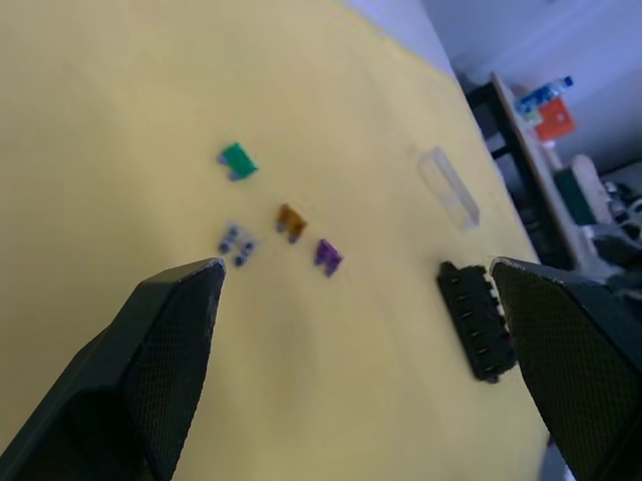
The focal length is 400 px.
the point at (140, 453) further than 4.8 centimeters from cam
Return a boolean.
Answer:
true
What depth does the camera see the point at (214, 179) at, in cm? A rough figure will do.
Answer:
about 20 centimeters
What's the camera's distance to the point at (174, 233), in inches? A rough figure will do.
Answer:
about 7 inches
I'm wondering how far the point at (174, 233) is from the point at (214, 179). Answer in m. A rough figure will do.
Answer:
about 0.04 meters
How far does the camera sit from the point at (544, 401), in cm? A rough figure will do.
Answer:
about 8 centimeters
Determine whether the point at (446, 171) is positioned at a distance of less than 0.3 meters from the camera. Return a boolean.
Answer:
false
